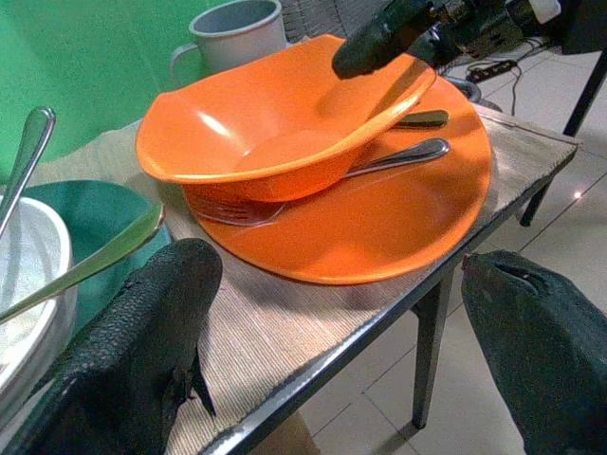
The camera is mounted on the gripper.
How do the spot at pixel (123, 122) and the orange plate located at (379, 209) compare, which is closer to the camera?
=> The orange plate located at (379, 209), it seems.
Guess how far the spot at pixel (197, 90) is from the lens.
=> Close to 0.296 meters.
Which of the spot at pixel (96, 55) or the spot at pixel (560, 145) is the shorter distance from the camera?
=> The spot at pixel (560, 145) is nearer.
What is the distance between the camera and the spot at pixel (342, 288)?
=> 0.205 meters, roughly.
What's the camera depth reading for the spot at pixel (455, 209)?
=> Its depth is about 0.217 meters.
The spot at pixel (371, 123) from the orange plate located at (379, 209), distance?
=> That's roughly 0.064 meters.
What's the camera's distance to the spot at pixel (371, 123)?
=> That's 0.181 meters.
Between the spot at pixel (455, 209) and the spot at pixel (123, 122), how far is it?
=> My estimate is 0.333 meters.
